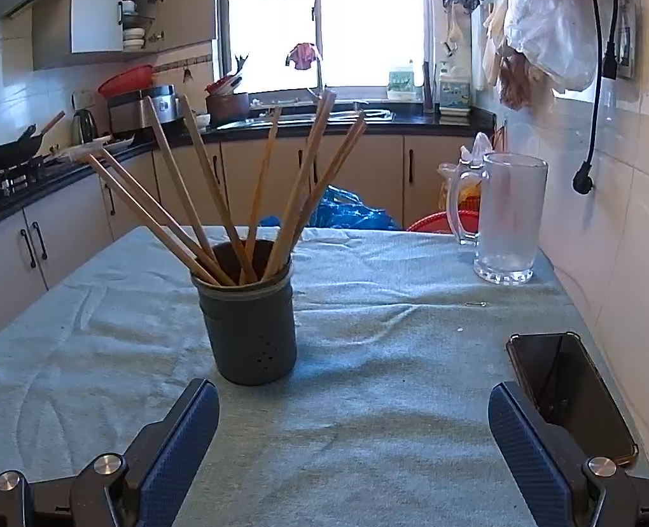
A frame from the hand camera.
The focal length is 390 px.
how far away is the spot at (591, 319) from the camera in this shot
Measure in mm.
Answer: 543 millimetres
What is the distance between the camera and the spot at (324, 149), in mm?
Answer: 1453 millimetres
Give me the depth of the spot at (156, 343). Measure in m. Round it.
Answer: 0.37 metres
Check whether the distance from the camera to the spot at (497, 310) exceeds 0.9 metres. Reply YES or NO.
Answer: NO
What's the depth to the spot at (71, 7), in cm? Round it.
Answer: 113 centimetres
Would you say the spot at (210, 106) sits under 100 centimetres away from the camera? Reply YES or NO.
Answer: NO
